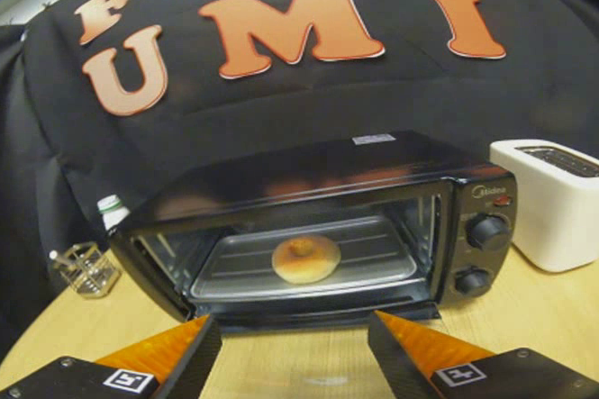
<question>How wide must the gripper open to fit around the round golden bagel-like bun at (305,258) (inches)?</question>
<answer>Approx. 2.9 in</answer>
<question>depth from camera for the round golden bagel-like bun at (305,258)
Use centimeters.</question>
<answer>Approx. 30.0 cm</answer>
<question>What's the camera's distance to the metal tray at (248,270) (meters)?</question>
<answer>Approx. 0.332 m</answer>
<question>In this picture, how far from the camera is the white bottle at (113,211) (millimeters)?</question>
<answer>Approx. 396 mm</answer>
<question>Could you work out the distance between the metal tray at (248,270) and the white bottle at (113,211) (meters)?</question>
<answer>Approx. 0.249 m</answer>
